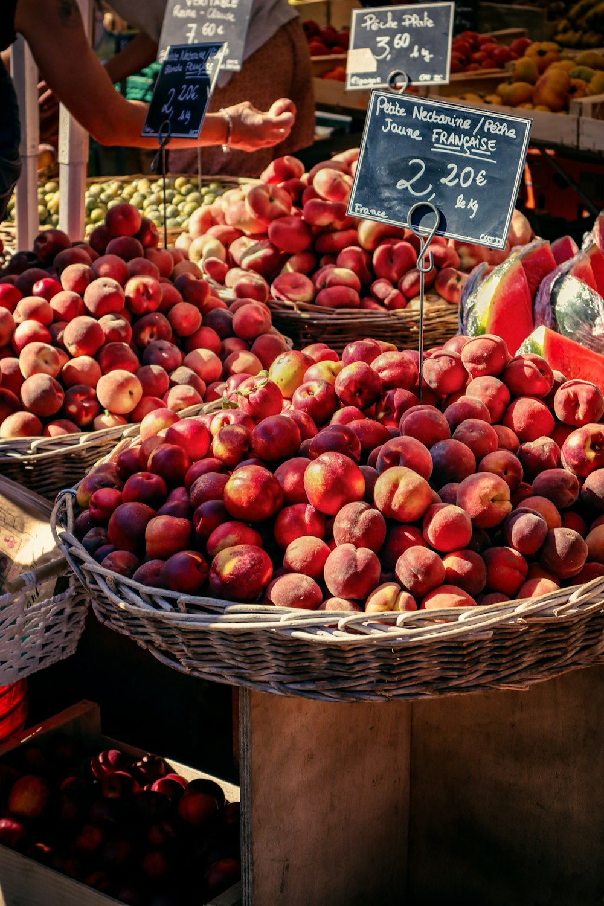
Query: Compute the depth of the looped wire stand at pixel column 422, row 263 in camera coordinates. Use m. Use a full sentence.
Result: The looped wire stand at pixel column 422, row 263 lies at roughly 1.67 meters from the camera.
Query: Please tell me the depth of the watermelon slice at pixel column 502, row 304 as seen from the camera. Use m. Use a full sentence.
Result: From the viewpoint of this photo, the watermelon slice at pixel column 502, row 304 is 1.95 meters away.
Query: Where along the depth axis is pixel column 328, row 641, counting from the camera (m)? Use a full sentence.
Result: The distance from the camera to pixel column 328, row 641 is 1.43 meters.
Query: What distance separates the round peach at pixel column 333, row 482 from the camera (m)? Use a full sentence.
Result: The depth of the round peach at pixel column 333, row 482 is 1.54 meters.
Query: Report the depth value at the wicker basket at pixel column 364, row 324. Use m. Use a full sentence.
Result: The camera depth at the wicker basket at pixel column 364, row 324 is 2.35 meters.
Query: Figure out whether pixel column 58, row 289 or pixel column 537, row 417 is nearer the camera. Use a full sentence.
Result: In the comparison between pixel column 537, row 417 and pixel column 58, row 289, the closer to the camera is pixel column 537, row 417.
Query: depth of pixel column 525, row 371
Use m. Use a full sentence.
Result: Along the camera's viewing axis, pixel column 525, row 371 is 1.67 meters out.
